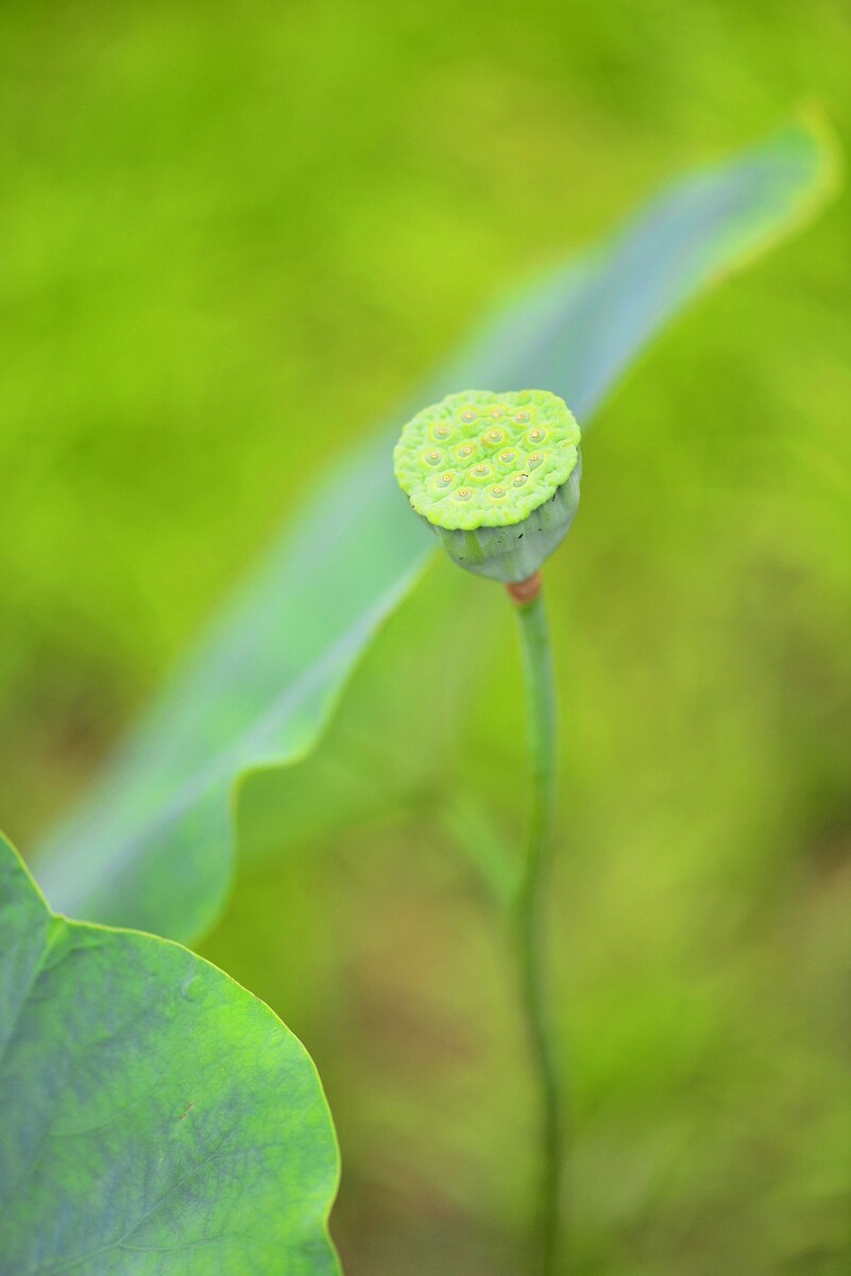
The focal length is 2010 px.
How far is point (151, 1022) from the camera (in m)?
0.73
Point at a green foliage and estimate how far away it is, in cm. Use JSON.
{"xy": [383, 553], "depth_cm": 100.7}
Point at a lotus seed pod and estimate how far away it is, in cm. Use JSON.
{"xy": [493, 477], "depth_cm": 68.9}
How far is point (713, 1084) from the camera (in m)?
1.32
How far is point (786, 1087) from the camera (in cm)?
131.5
